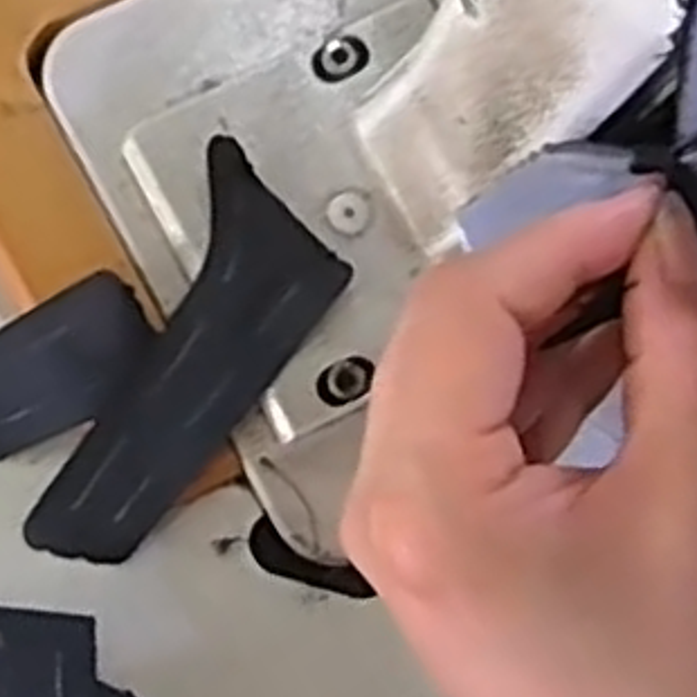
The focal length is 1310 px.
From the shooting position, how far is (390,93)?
0.38 meters

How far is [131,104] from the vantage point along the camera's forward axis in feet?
1.28

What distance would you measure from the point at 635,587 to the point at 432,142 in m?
0.17

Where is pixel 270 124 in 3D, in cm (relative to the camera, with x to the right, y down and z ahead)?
(-2.3, -6.4, 38.7)

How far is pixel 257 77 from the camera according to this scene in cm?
39.3

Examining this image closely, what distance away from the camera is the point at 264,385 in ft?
1.22

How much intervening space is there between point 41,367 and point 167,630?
0.08 meters

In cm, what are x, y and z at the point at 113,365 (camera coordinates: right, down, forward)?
(-6.7, 0.5, 37.0)

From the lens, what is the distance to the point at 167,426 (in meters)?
0.37

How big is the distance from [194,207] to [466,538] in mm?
179

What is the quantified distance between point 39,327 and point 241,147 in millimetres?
77

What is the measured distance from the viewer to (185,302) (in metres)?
0.37

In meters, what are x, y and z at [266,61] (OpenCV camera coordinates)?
(-0.025, -0.084, 0.398)

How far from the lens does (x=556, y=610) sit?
0.740ft

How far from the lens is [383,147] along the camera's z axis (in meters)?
0.38

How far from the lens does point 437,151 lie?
0.37 meters

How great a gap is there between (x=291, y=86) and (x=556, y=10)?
114 millimetres
